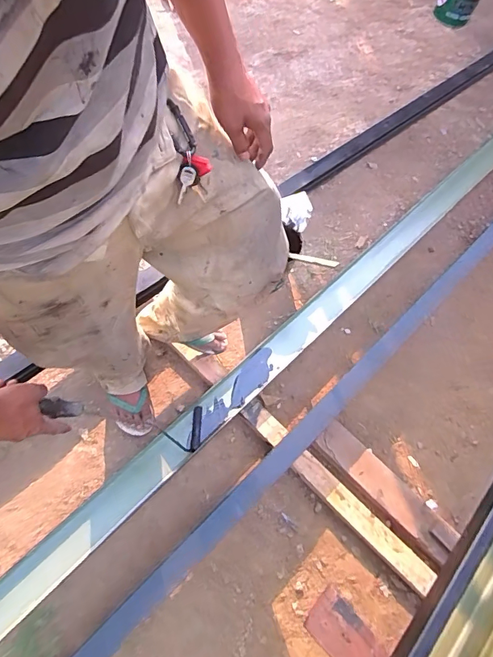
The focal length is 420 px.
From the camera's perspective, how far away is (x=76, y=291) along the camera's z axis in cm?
51.9

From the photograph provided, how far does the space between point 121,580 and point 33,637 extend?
0.217 meters

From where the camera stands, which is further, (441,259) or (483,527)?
(441,259)

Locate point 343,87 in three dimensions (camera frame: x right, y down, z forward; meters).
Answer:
(0.423, -1.053, 1.773)

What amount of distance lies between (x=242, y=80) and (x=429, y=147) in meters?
1.456

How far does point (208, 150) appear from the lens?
55.8 centimetres

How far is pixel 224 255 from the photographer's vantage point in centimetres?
68.6

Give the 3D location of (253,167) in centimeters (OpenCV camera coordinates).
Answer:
(1.0, -24.5, 62.3)

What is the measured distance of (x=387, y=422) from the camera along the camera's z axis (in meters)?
1.290

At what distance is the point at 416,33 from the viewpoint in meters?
2.082

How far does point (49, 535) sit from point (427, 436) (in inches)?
40.99

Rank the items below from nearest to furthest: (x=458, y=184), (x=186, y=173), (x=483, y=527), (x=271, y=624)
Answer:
(x=186, y=173) < (x=483, y=527) < (x=271, y=624) < (x=458, y=184)

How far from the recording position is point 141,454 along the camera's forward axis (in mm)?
1071

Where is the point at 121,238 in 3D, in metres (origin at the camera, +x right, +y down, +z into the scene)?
(-0.153, -0.111, 0.506)

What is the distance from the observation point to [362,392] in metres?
1.319

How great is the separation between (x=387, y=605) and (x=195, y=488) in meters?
0.557

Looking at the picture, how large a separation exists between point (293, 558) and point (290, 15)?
2.303m

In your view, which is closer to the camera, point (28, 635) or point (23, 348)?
point (23, 348)

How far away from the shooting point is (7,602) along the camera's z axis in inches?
37.41

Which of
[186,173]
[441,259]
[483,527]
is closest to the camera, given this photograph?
[186,173]

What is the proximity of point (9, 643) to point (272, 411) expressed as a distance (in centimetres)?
78.6

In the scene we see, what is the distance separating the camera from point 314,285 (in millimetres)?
1392

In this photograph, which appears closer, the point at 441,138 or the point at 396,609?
the point at 396,609
